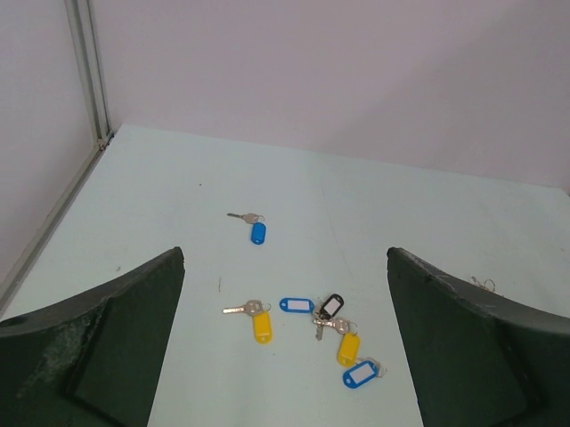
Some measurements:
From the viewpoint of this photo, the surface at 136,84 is 66.4 centimetres away.
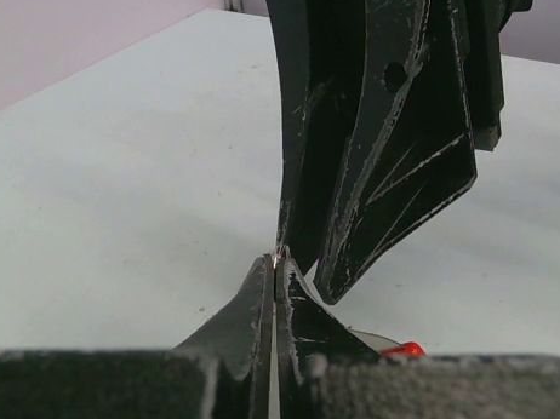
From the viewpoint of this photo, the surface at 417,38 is 14.1 centimetres away.
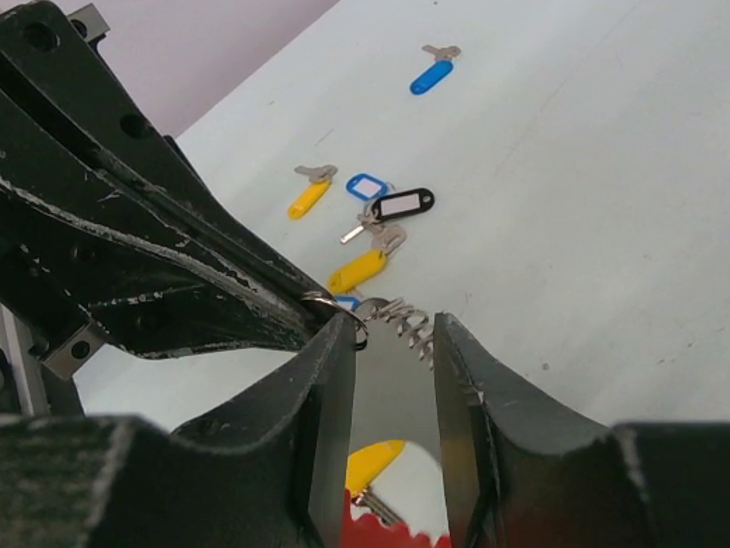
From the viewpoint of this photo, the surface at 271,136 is 58.6 centimetres away.
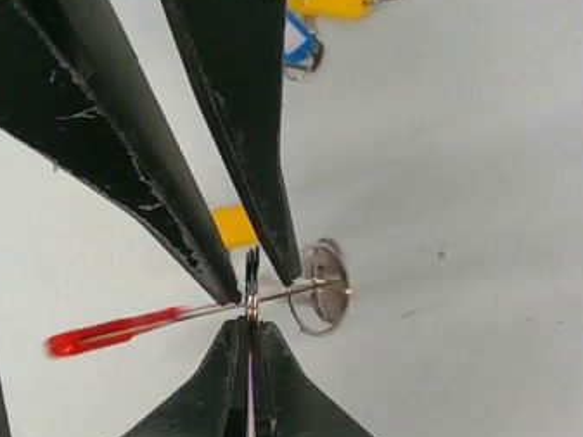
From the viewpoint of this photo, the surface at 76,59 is 9.1 centimetres away.
